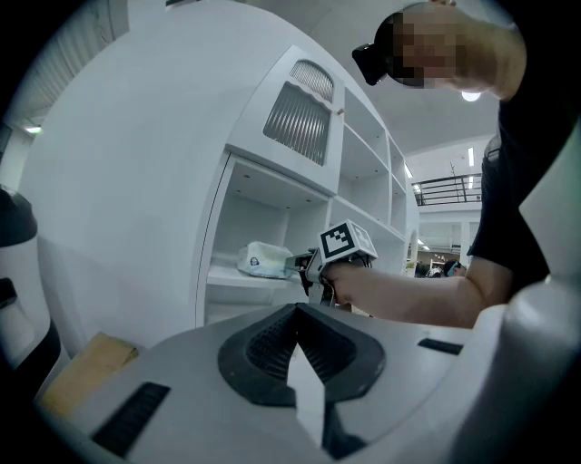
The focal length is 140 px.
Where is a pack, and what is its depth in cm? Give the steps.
Pixel: (264, 259)
Endpoints: (262, 276), (269, 244)
Size in pixels = √((269 - 262)² + (276 - 244)²) = 33 px
Actual size ≈ 7.5 cm
Depth = focal length × actual size / size in pixels = 140 × 7.5 / 33 = 31.8 cm
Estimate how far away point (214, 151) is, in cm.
22.3
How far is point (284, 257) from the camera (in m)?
0.336
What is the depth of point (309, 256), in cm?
26.8
